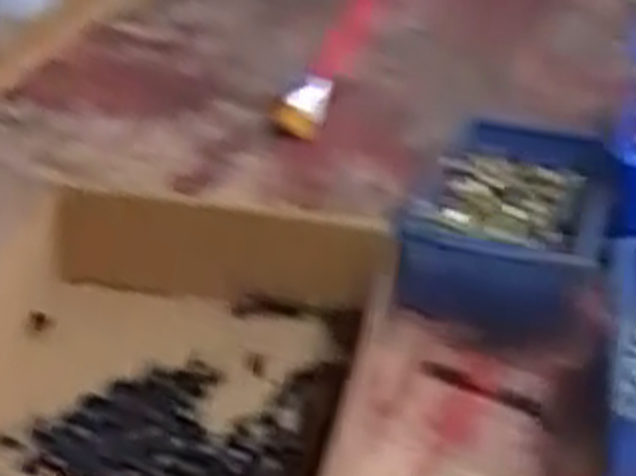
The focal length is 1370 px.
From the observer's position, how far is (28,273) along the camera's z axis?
0.698m

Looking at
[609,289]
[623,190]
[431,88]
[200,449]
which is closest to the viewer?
[200,449]

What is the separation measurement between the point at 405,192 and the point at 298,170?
116 mm

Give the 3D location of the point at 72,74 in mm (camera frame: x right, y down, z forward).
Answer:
(-172, -114, 952)

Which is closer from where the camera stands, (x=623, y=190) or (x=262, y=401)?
(x=262, y=401)

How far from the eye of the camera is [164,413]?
61.5 cm

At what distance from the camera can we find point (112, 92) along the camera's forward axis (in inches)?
36.56

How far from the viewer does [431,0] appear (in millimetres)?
1052

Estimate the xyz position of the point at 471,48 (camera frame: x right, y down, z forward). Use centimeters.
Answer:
(10.8, -13.3, 95.4)

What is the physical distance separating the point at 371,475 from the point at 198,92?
369mm

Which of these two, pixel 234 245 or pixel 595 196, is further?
pixel 595 196

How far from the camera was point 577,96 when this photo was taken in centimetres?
90.3

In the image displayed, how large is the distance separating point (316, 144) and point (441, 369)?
258 mm

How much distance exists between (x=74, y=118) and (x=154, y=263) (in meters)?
0.215

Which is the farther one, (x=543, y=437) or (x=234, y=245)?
(x=234, y=245)

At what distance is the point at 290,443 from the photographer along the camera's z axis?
603mm

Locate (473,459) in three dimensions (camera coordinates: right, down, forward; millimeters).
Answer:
(70, 99, 616)

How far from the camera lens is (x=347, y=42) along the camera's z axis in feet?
3.360

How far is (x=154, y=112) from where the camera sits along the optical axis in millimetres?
899

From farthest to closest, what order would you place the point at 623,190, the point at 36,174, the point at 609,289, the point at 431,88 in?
1. the point at 431,88
2. the point at 36,174
3. the point at 623,190
4. the point at 609,289

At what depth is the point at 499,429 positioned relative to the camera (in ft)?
2.067

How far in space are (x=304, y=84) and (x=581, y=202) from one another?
22.5 cm

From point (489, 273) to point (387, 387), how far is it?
3.03 inches
